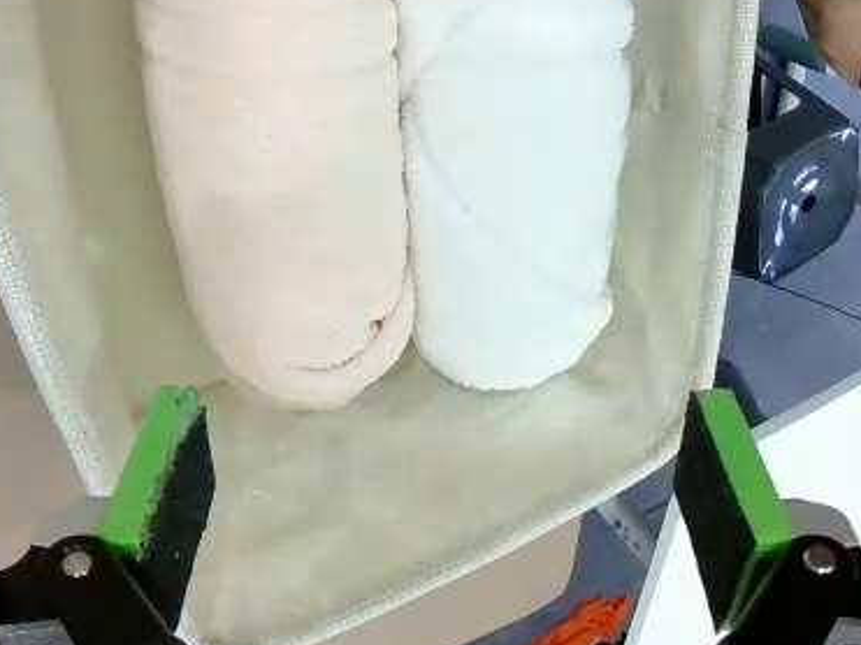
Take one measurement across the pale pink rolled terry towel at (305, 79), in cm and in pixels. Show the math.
Physical size: about 7.6 cm
Endpoints: (143, 85), (399, 76)
Size in the image = sqrt((399 - 143)^2 + (85 - 76)^2) = 256 px
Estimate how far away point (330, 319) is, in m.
0.268
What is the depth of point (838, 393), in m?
0.696
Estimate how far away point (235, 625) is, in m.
0.256
